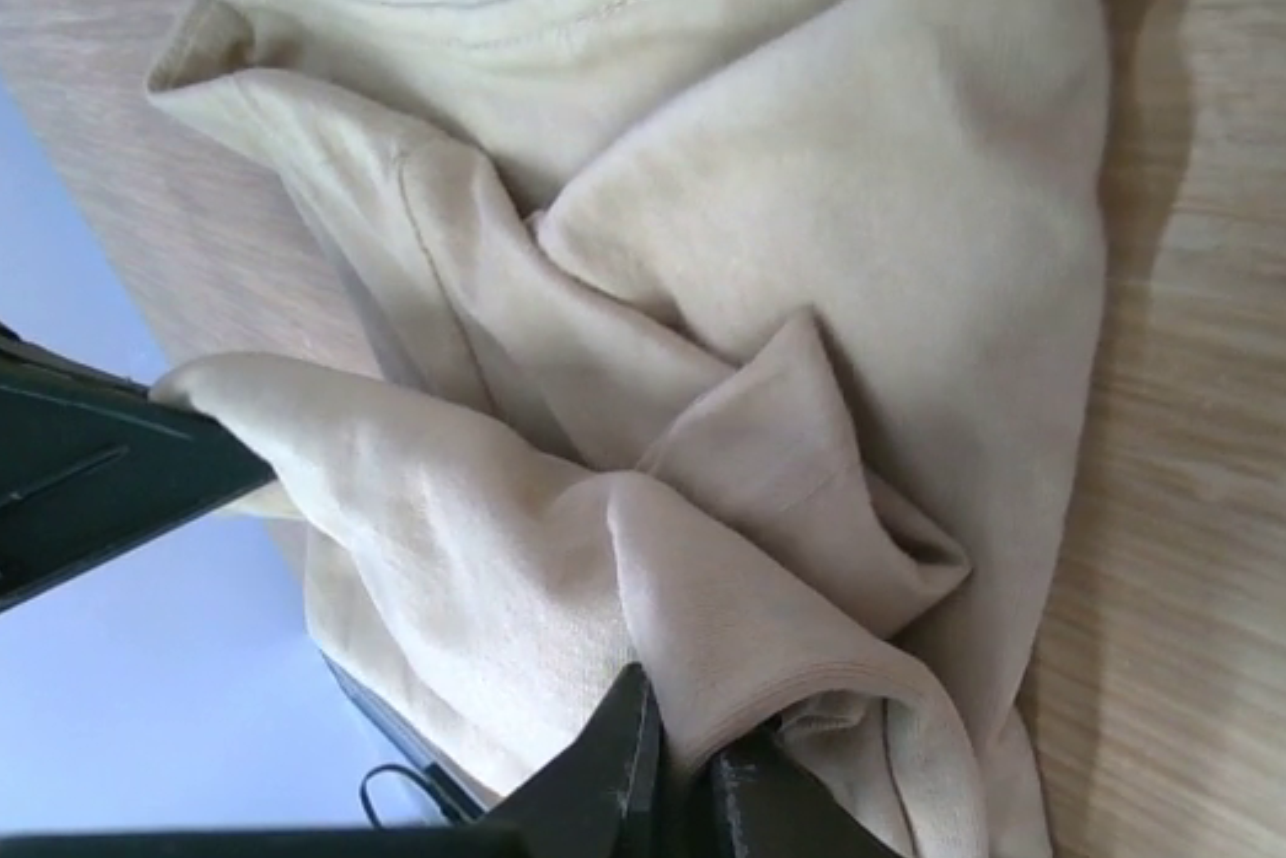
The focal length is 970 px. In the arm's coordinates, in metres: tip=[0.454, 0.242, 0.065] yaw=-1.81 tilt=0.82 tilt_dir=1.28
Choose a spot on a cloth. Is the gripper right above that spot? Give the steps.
Cloth: pixel (721, 254)
Where the gripper would land: (867, 536)
Offset right in the picture ≈ -0.026 m
Offset up in the picture ≈ 0.048 m
Picture right, in the arm's axes = (cos(yaw), sin(yaw)) = (cos(-1.81), sin(-1.81)) = (-0.237, -0.972)
Picture up, in the arm's axes = (-sin(yaw), cos(yaw)) = (0.972, -0.237)
Move = offset right × picture right + offset up × picture up = -0.026 × (-0.237, -0.972) + 0.048 × (0.972, -0.237) = (0.053, 0.014) m
Goal = tip + move = (0.454, 0.242) + (0.053, 0.014) = (0.507, 0.256) m
Length of the move = √(0.053² + 0.014²) = 0.055 m
Lined up (within 0.02 m)? 0.055 ≥ 0.02, so no
